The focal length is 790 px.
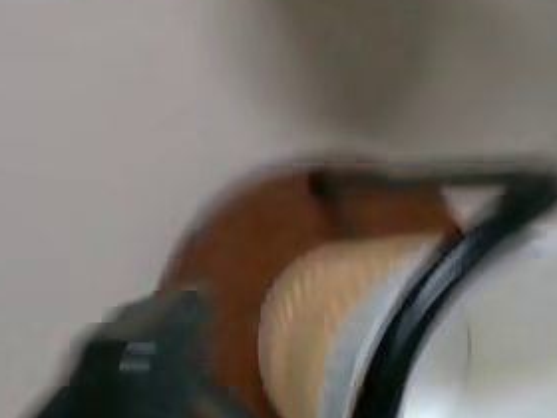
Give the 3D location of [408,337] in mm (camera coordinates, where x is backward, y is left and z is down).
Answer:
(-115, -19, 19)

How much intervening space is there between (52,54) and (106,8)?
0.020m

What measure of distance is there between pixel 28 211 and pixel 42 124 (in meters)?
0.024

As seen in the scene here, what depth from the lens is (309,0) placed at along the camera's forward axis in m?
0.242

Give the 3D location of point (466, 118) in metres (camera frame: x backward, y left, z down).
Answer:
(-0.259, -0.062, -0.030)

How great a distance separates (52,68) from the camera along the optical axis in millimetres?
218

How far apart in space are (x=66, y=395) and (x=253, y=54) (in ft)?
0.574

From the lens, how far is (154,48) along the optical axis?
22.7 cm

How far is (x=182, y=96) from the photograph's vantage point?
0.230 m

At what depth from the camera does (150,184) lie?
0.748ft

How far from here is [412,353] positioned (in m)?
0.116

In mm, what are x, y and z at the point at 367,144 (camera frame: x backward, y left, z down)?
(-249, -28, -20)

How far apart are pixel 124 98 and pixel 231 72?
3.3 centimetres

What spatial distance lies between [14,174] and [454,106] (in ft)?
0.453

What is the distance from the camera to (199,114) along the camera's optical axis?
23.2cm

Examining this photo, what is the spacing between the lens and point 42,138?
0.218 m

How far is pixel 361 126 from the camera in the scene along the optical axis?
24.9cm
